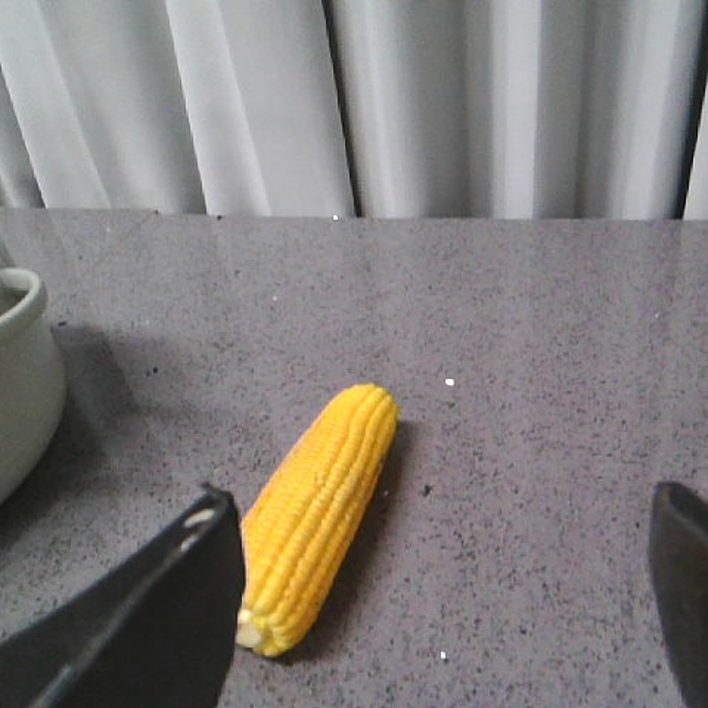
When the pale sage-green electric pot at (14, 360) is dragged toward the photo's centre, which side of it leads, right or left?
right
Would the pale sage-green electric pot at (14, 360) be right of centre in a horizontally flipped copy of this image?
yes
